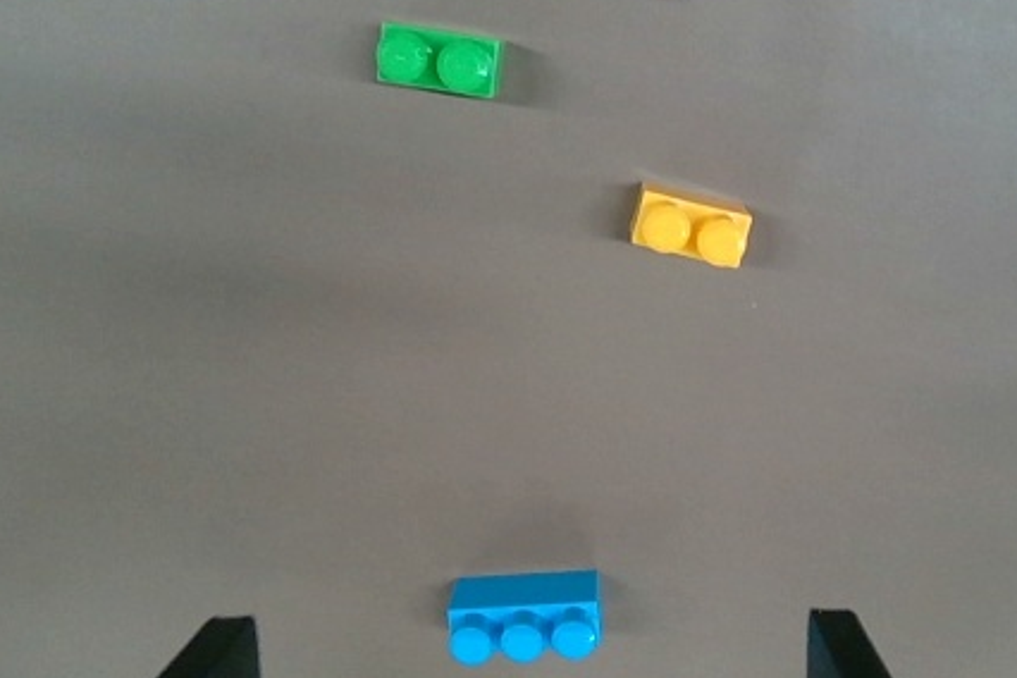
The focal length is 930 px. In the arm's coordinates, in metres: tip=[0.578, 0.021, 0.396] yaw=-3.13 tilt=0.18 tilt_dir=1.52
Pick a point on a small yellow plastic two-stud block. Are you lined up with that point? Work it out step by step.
Small yellow plastic two-stud block: pixel (672, 223)
Going straight down, the gripper lands at: (586, 207)
Gap right in the picture ≈ 0.048 m
Gap up in the picture ≈ -0.001 m
Picture right, in the arm's axes = (cos(yaw), sin(yaw)) = (cos(-3.13), sin(-3.13)) = (-1.000, -0.012)
Picture up, in the arm's axes = (-sin(yaw), cos(yaw)) = (0.012, -1.000)
Move = gap right · picture right + gap up · picture up = 0.048 · (-1.000, -0.012) + (-0.001) · (0.012, -1.000) = (-0.048, 0.000) m
New position = tip + move = (0.578, 0.021) + (-0.048, 0.000) = (0.530, 0.021) m
Distance to move = √((-0.048)² + 0.000²) = 0.048 m
Lined up (within 0.02 m)? 0.048 ≥ 0.02, so no
